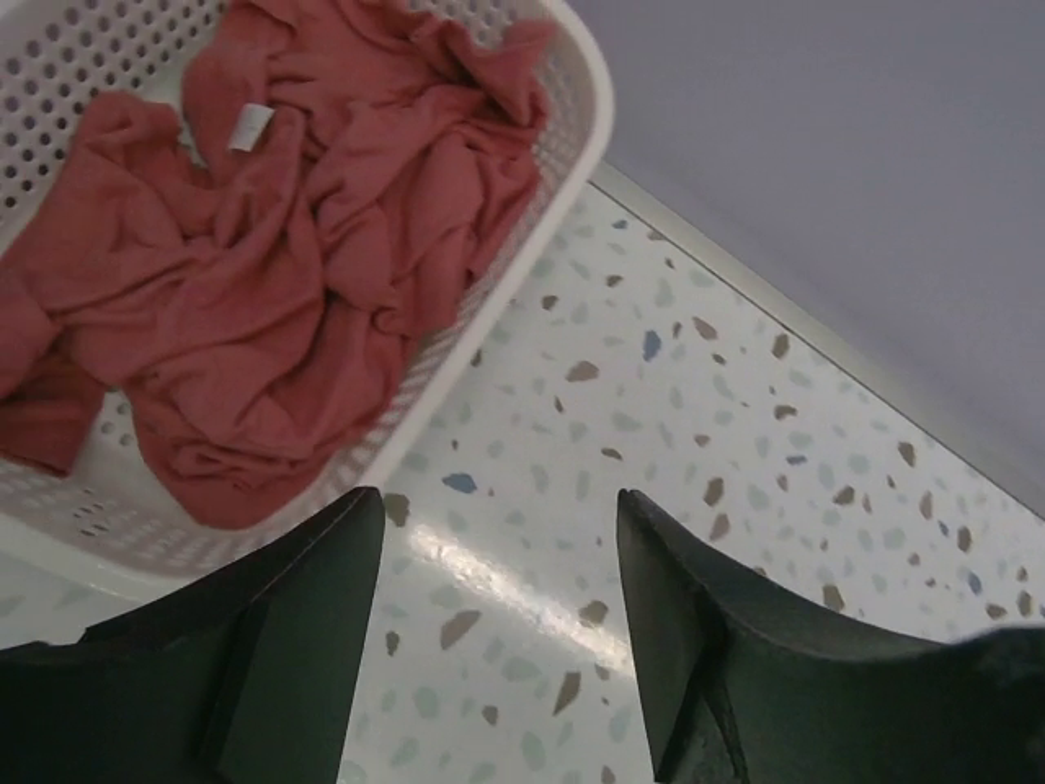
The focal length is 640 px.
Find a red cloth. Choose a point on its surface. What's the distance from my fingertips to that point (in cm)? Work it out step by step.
Where the fingertips would meet: pixel (497, 502), depth ~ 14.8 cm
Red cloth: pixel (255, 293), depth ~ 31.6 cm
Ahead = object depth - fingertip depth = 31.6 - 14.8 = 16.8 cm
Right of the fingertips ~ -13.0 cm
Down from the fingertips ~ -7.6 cm
Total distance = sqrt(ahead**2 + right**2 + down**2) = sqrt(16.8**2 + (-13.0)**2 + (-7.6)**2) = 22.6 cm
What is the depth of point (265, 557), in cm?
10.0
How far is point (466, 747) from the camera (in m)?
0.337
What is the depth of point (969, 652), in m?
0.037
